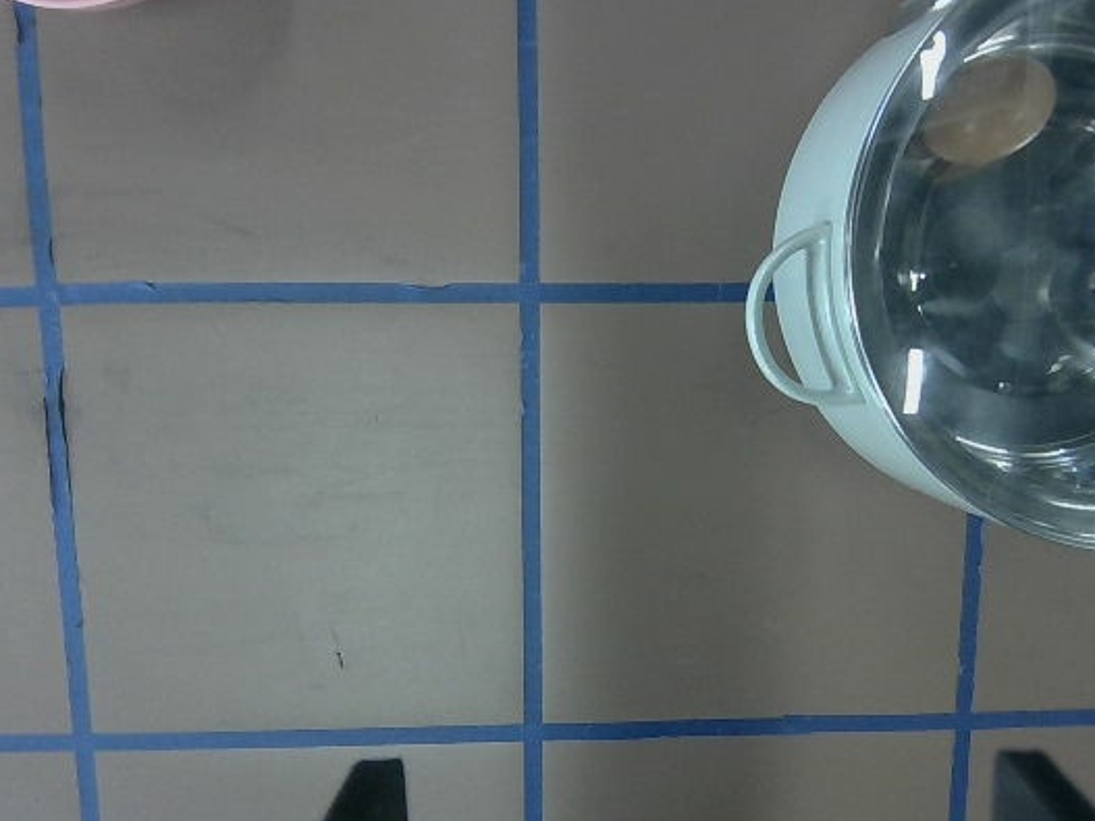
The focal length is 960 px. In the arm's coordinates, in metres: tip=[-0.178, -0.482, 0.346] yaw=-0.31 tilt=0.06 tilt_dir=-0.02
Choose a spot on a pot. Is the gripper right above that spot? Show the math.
Pot: pixel (1019, 271)
Spot straight below the gripper: (608, 477)
Offset right in the picture ≈ 0.196 m
Offset up in the picture ≈ 0.102 m
Picture right, in the arm's axes = (cos(yaw), sin(yaw)) = (cos(-0.31), sin(-0.31)) = (0.952, -0.305)
Picture up, in the arm's axes = (-sin(yaw), cos(yaw)) = (0.305, 0.952)
Move = offset right · picture right + offset up · picture up = 0.196 · (0.952, -0.305) + 0.102 · (0.305, 0.952) = (0.218, 0.037) m
Target = tip + move = (-0.178, -0.482) + (0.218, 0.037) = (0.040, -0.445) m
Length of the move = √(0.218² + 0.037²) = 0.221 m
Lined up (within 0.02 m)? 0.221 ≥ 0.02, so no
